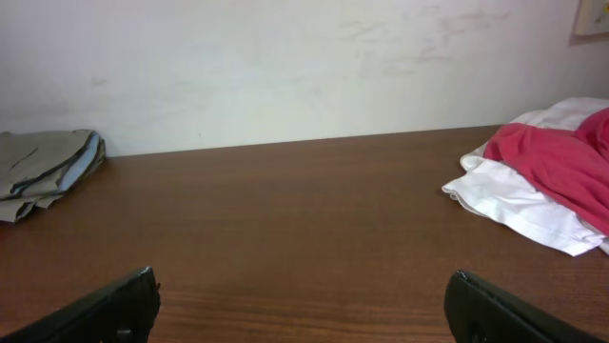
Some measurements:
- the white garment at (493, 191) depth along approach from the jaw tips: 265 mm
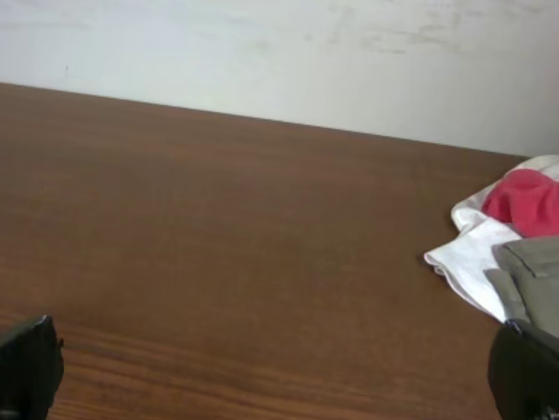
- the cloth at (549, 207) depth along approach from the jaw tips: 318 mm
